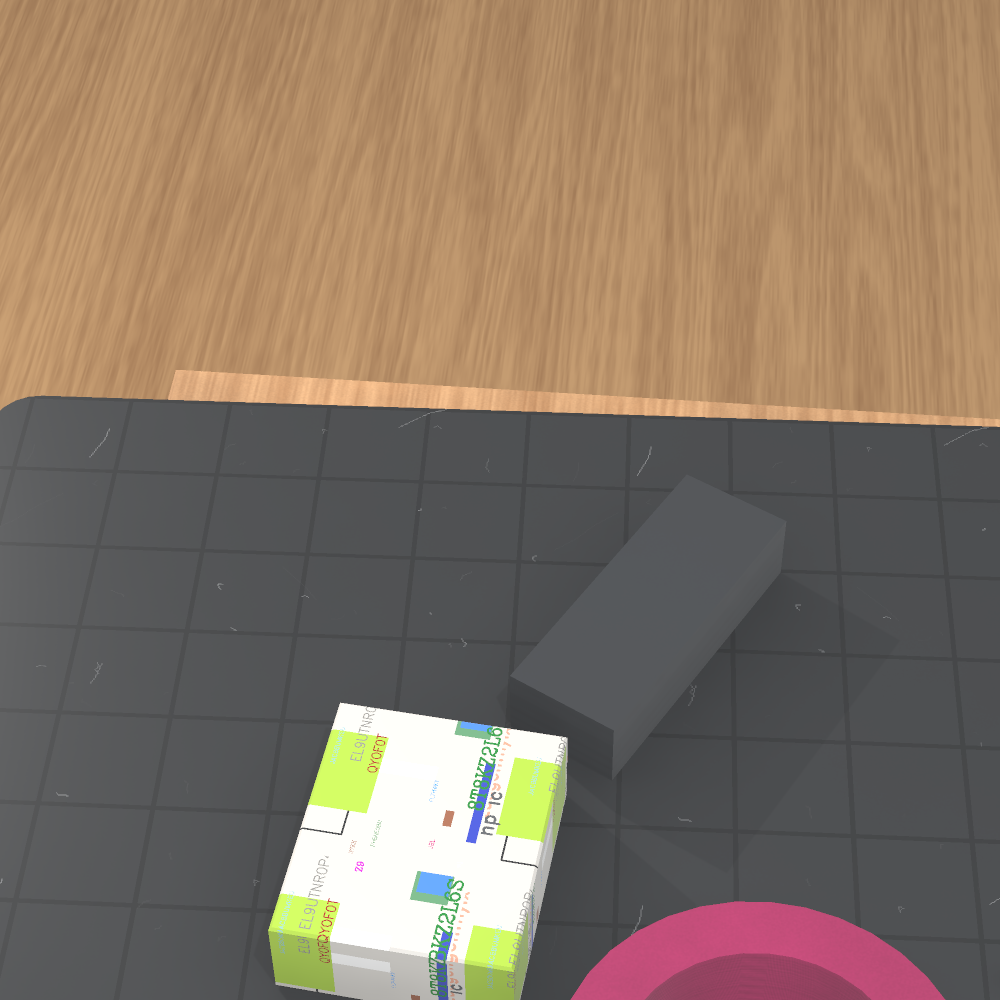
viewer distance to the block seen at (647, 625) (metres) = 0.747
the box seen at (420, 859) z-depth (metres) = 0.682
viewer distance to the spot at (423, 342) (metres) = 1.927
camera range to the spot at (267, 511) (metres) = 0.816
